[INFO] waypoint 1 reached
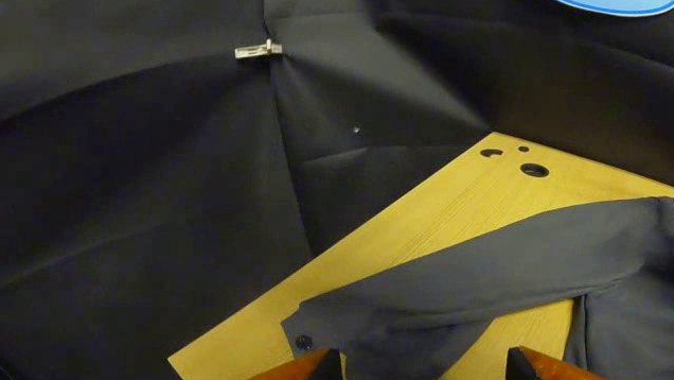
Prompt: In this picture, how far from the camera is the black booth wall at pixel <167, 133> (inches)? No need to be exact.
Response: 23

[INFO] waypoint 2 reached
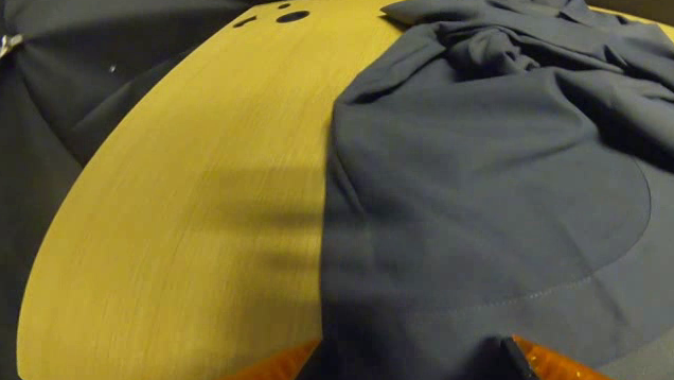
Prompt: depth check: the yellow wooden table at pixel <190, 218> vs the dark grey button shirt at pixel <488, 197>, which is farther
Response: yellow wooden table

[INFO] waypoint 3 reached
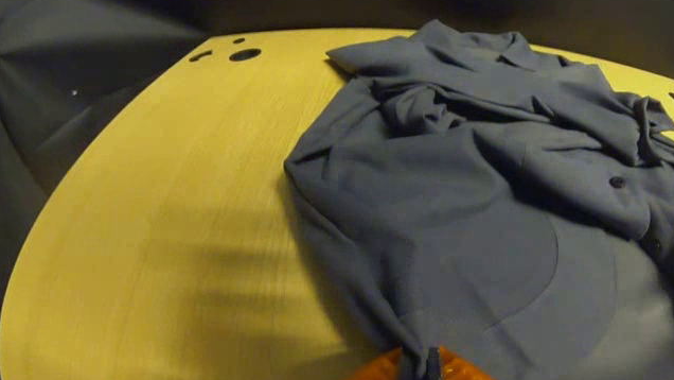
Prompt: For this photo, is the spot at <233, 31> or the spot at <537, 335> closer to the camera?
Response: spot at <537, 335>

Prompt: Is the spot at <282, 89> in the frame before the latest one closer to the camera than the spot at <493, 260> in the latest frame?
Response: no

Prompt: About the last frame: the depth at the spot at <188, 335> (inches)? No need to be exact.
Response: 7

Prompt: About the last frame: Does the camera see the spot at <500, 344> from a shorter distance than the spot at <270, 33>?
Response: yes

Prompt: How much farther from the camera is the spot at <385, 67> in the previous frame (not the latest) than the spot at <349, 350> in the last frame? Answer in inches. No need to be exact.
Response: 4

